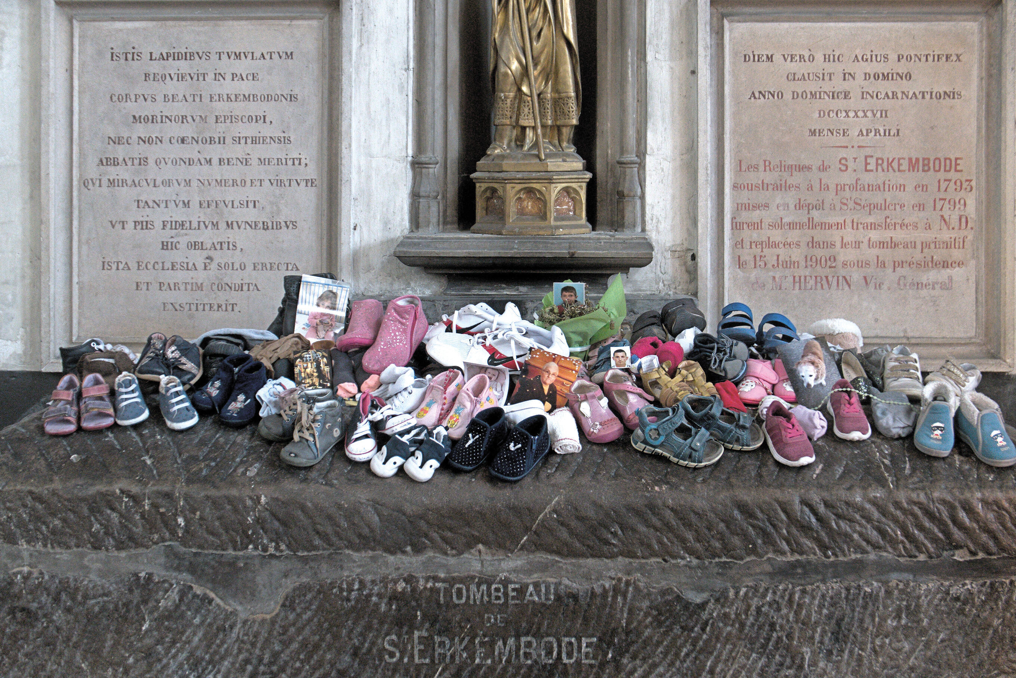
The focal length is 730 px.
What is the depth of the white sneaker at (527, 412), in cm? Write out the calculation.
Edges: (505, 416), (543, 405)
Real span across the line of sight: about 11.9 cm
Span in the image = sqrt((543 - 505)^2 + (416 - 405)^2) = 40 px
Distance from the camera = focal length * real span / span in the image = 730 * 11.9 / 40 = 217.2 cm
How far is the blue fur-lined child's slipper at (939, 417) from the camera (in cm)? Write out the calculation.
Edges: (946, 380), (930, 455)
Real span across the line of sight: about 22.0 cm
Span in the image = sqrt((946 - 930)^2 + (455 - 380)^2) = 77 px
Distance from the camera = focal length * real span / span in the image = 730 * 22.0 / 77 = 208.6 cm
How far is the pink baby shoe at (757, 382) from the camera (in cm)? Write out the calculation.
Edges: (755, 359), (755, 406)
Real span across the line of sight: about 15.3 cm
Span in the image = 406 - 359 = 47 px
Distance from the camera = focal length * real span / span in the image = 730 * 15.3 / 47 = 237.6 cm
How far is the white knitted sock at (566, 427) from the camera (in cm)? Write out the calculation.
Edges: (558, 408), (567, 453)
Real span across the line of sight: about 13.6 cm
Span in the image = sqrt((567 - 558)^2 + (453 - 408)^2) = 46 px
Distance from the camera = focal length * real span / span in the image = 730 * 13.6 / 46 = 215.8 cm
